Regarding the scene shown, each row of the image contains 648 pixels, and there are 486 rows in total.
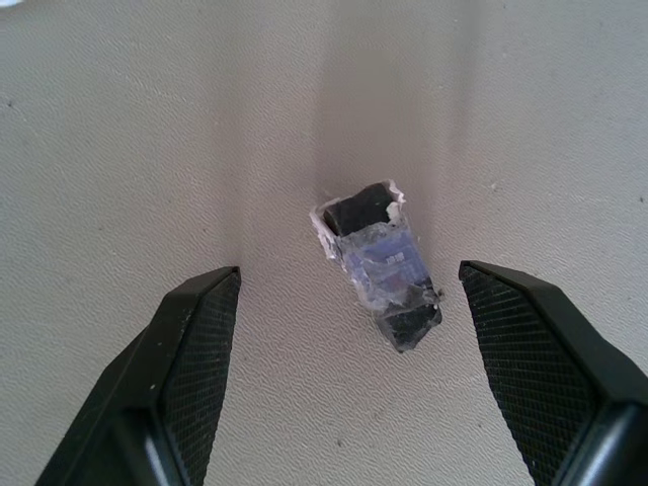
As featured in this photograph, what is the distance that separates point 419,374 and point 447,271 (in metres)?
0.028

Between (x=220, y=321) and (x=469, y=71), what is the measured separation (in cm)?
9.8

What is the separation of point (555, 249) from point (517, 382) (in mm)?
56

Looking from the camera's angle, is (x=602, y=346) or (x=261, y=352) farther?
(x=261, y=352)

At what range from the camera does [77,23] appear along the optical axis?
9.9 cm

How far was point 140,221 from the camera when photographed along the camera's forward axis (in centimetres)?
9.9

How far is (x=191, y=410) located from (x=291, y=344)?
0.038 m

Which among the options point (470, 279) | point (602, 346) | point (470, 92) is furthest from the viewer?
point (470, 92)

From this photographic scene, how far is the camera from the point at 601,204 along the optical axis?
0.120 m

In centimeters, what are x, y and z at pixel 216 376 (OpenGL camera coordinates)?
(-2.0, -2.7, -7.9)

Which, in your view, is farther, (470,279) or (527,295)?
(470,279)

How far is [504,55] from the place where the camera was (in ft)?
0.386

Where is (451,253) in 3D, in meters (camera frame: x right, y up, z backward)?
(0.037, -0.003, -0.110)

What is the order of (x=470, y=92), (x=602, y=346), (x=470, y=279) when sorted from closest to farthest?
1. (x=602, y=346)
2. (x=470, y=279)
3. (x=470, y=92)

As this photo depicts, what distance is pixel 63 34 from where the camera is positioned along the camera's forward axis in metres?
0.099

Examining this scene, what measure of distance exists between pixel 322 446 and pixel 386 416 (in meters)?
0.018

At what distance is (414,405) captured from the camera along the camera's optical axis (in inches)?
4.10

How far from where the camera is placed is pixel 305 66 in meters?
0.107

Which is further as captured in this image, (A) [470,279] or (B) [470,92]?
(B) [470,92]

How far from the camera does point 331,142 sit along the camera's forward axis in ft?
0.352

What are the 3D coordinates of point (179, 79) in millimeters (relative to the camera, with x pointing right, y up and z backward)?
(-35, 41, -102)

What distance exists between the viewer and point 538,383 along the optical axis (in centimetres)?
6.9

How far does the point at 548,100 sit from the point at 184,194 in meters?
0.109
